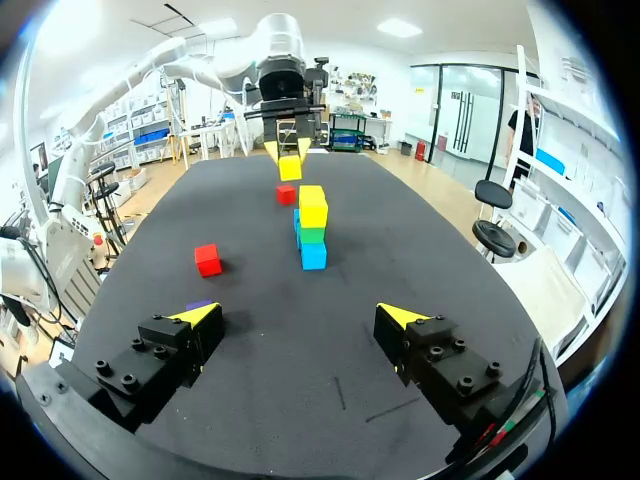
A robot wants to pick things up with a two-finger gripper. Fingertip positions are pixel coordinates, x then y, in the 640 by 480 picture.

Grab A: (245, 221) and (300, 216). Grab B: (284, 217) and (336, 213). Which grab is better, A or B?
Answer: B

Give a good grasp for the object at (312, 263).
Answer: [[291, 218], [331, 217]]

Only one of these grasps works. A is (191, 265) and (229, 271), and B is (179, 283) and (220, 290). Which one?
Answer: A

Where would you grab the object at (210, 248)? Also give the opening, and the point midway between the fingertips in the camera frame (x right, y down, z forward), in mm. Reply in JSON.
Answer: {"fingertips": [[192, 269], [228, 261]], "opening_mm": 53, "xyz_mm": [-131, 45, 267]}

